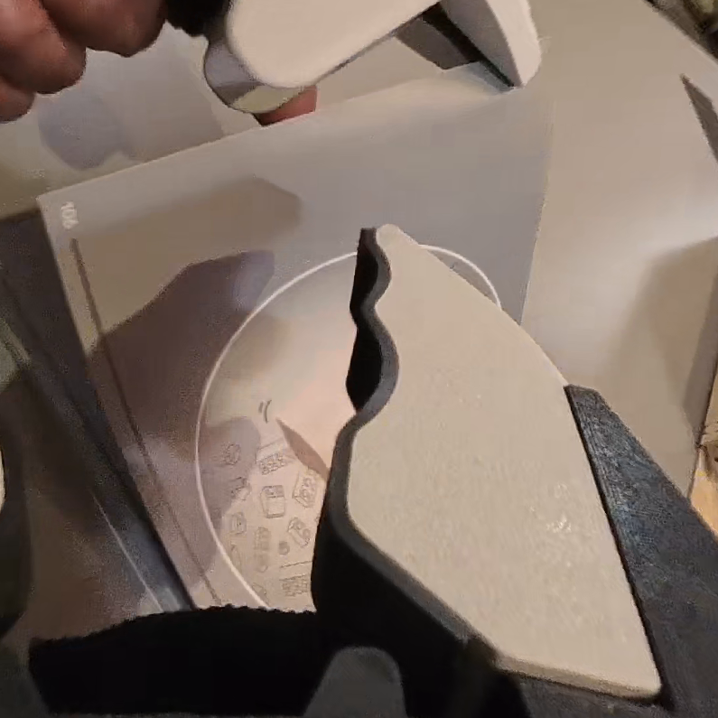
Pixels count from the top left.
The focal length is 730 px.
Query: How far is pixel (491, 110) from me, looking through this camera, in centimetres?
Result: Close to 17.2 centimetres.
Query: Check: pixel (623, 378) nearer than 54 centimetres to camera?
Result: Yep
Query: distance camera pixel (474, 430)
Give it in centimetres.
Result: Estimated at 9.2 centimetres.
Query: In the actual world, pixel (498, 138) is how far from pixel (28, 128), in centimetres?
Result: That's roughly 12.5 centimetres.
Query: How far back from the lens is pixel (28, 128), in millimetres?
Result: Looks like 185 millimetres.
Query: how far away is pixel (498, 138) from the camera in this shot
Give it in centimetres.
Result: Around 17.7 centimetres.
